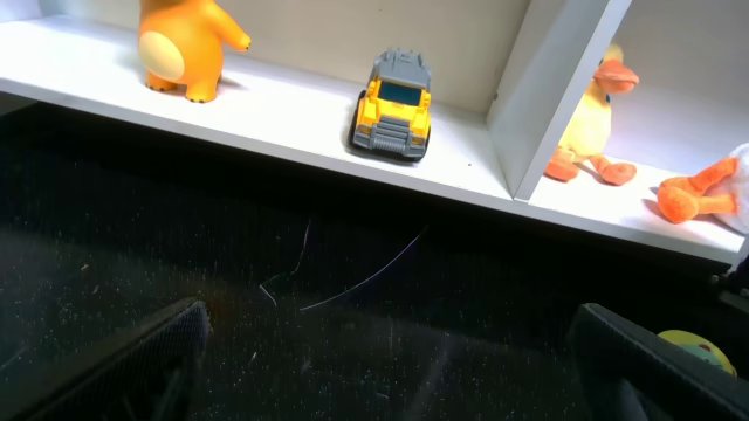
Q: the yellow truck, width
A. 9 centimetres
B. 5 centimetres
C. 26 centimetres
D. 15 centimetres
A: B
